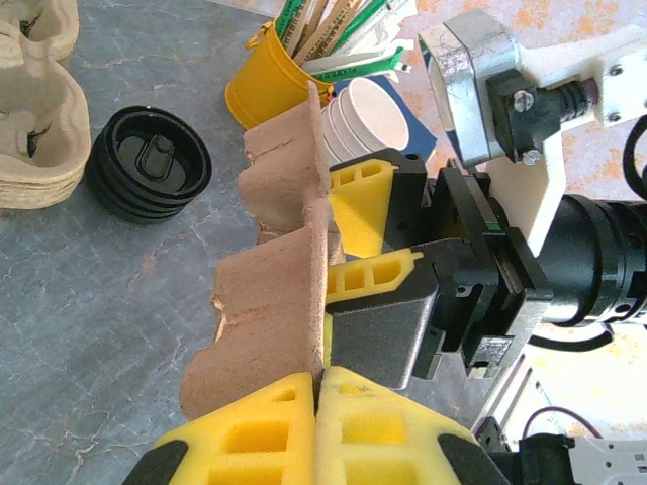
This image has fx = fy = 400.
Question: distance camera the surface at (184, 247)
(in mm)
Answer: 386 millimeters

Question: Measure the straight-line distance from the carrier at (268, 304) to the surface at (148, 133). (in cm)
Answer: 29.3 centimeters

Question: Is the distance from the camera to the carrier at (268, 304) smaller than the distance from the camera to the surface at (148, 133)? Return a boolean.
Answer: true

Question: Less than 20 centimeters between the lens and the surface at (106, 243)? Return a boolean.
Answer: false

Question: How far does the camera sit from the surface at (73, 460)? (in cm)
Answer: 26.9 centimeters

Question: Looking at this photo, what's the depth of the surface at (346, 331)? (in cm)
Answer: 14.0 centimeters

